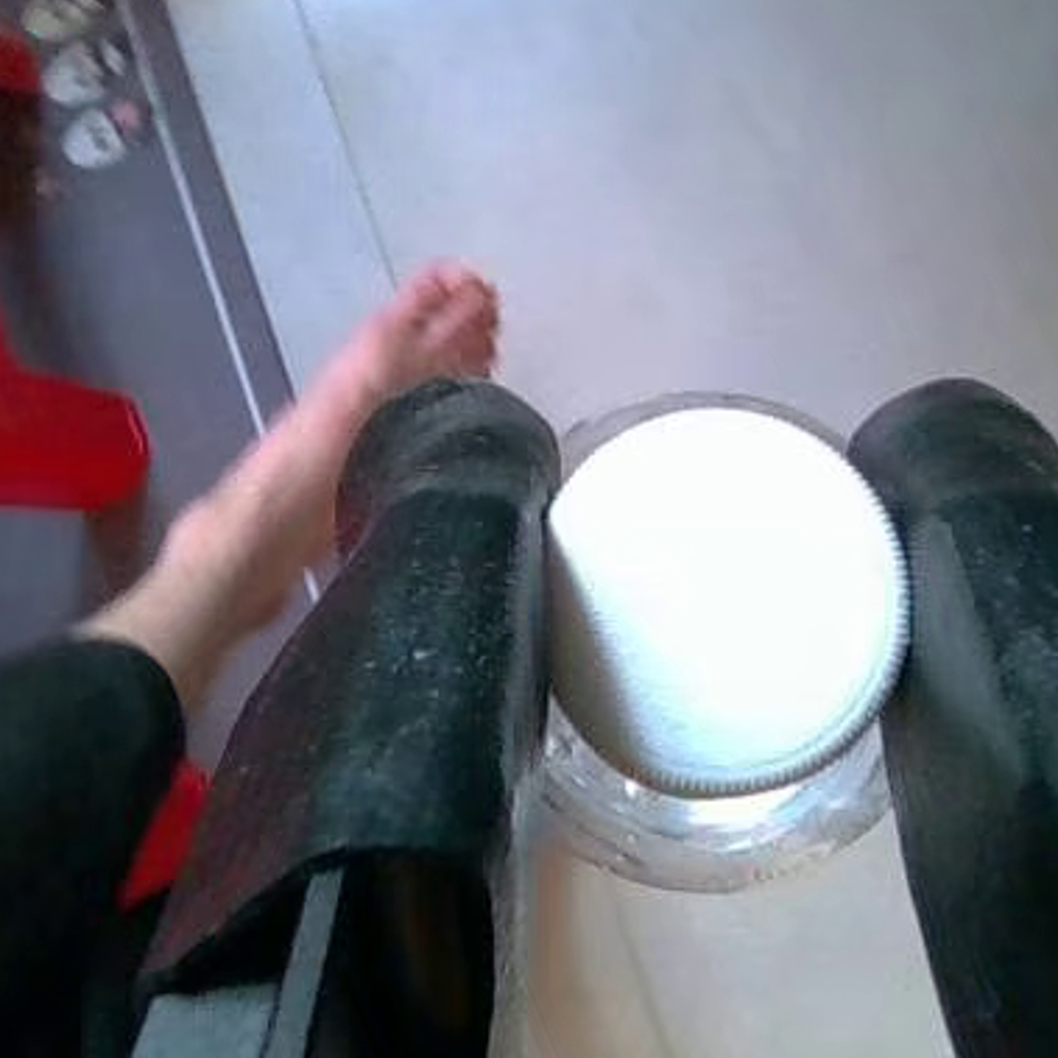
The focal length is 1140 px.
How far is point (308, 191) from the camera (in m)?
0.74
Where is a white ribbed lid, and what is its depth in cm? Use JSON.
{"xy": [724, 556], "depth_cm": 8.1}
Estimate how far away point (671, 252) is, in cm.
68.3
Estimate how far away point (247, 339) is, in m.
0.73
